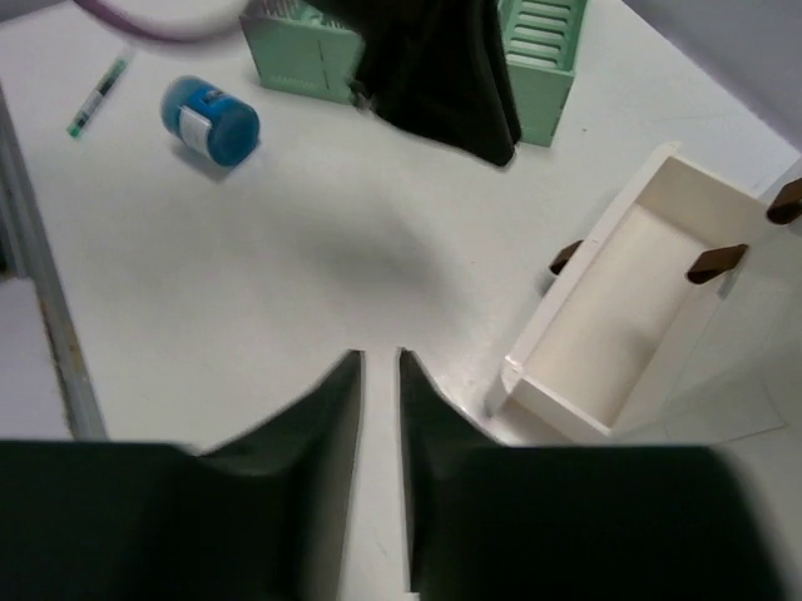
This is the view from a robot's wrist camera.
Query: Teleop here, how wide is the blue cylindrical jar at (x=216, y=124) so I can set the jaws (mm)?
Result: 59 millimeters.
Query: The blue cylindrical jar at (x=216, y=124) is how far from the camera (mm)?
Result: 455 millimeters.
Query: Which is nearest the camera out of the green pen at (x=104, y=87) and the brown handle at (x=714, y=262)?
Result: The brown handle.
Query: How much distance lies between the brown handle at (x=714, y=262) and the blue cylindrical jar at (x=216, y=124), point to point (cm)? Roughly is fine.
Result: 42 centimeters.
